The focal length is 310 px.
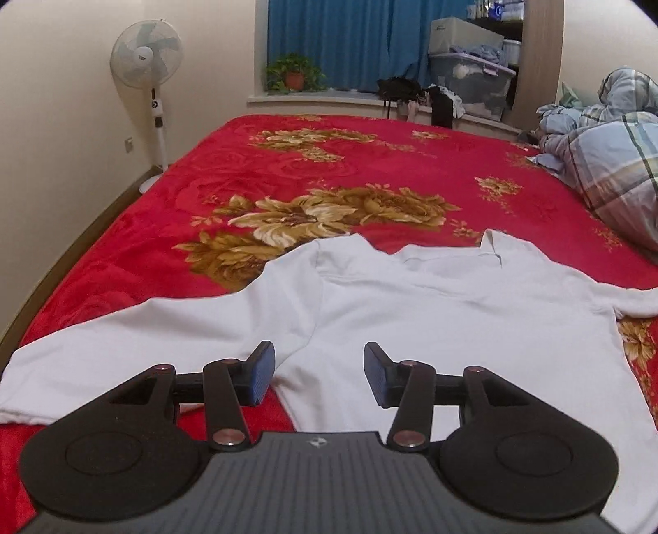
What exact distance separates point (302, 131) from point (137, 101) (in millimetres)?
1240

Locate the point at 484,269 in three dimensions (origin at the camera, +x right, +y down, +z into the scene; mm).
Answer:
(232, -7, 392)

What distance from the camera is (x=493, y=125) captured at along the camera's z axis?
68.58 inches

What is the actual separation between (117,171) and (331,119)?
1256 mm

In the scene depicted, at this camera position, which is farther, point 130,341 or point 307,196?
point 307,196

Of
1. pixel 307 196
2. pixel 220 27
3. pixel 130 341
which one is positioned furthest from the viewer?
pixel 220 27

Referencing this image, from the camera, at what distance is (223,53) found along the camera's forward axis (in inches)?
56.55

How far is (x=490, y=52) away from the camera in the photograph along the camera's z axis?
4.913 feet

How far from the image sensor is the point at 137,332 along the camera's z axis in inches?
10.68

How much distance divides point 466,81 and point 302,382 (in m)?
2.241

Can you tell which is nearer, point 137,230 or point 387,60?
point 137,230

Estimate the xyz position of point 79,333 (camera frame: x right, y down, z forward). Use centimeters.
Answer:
(-26.9, 6.6, 25.9)

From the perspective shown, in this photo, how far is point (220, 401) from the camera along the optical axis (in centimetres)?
7.4

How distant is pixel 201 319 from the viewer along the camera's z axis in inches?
11.08

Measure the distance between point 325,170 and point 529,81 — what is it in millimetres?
2014

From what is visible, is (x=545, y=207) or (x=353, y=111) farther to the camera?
(x=353, y=111)

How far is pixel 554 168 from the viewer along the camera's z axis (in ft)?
3.323

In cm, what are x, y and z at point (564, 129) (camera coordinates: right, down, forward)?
(118.2, -70.5, 100.7)

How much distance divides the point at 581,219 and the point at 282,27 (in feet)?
7.781

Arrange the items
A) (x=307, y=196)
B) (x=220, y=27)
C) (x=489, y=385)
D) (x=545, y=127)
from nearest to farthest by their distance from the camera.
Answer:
(x=489, y=385), (x=307, y=196), (x=545, y=127), (x=220, y=27)

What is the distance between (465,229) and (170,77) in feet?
5.629

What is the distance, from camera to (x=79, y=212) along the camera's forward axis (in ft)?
3.795

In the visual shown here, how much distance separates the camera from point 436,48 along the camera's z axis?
1.797m
